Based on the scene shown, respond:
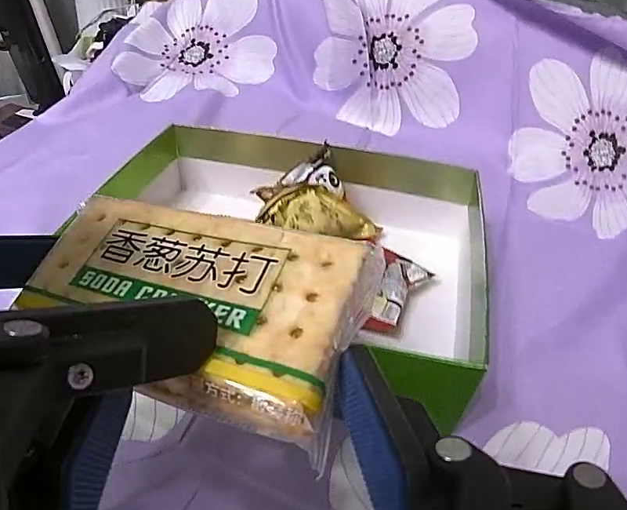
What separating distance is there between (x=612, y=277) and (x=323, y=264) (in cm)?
36.2

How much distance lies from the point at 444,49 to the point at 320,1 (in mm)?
178

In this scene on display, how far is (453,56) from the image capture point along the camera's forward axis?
0.536m

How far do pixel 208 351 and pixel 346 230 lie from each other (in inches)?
7.04

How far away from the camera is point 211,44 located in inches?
26.08

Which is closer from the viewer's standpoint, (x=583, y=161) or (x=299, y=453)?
(x=299, y=453)

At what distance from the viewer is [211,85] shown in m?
0.623

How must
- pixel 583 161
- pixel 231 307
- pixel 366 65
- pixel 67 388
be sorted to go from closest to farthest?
pixel 67 388 < pixel 231 307 < pixel 583 161 < pixel 366 65

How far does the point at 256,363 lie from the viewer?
110mm

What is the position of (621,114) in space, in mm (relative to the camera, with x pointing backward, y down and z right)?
(-460, -153, 365)

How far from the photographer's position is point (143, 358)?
0.278ft

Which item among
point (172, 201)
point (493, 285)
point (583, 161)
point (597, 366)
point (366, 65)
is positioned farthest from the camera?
point (366, 65)

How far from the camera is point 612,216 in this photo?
44.4 cm

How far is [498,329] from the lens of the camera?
1.092 feet

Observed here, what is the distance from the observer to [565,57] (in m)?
0.478

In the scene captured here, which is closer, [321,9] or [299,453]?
[299,453]

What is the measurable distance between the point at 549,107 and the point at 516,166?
0.275 ft

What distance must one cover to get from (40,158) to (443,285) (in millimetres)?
442

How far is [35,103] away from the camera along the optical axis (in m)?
1.311

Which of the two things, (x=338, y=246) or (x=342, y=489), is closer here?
(x=338, y=246)

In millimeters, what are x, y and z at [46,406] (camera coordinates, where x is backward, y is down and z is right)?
(-63, 24, -40)

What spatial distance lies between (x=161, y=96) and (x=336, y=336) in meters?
0.572

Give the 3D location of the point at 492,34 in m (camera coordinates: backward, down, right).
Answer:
(-0.509, -0.259, 0.224)
